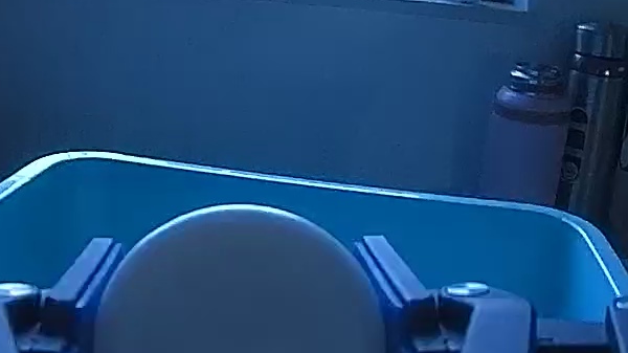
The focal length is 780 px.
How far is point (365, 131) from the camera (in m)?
0.83
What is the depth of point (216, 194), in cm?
41.0
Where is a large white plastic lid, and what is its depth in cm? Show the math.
Pixel: (237, 329)
Edge pixels: (94, 335), (383, 335)
Span in pixels = 383 - 94 = 289 px
Actual span: about 4.0 cm
Depth = focal length * actual span / span in pixels = 780 * 4.0 / 289 = 10.8 cm
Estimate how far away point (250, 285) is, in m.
0.10
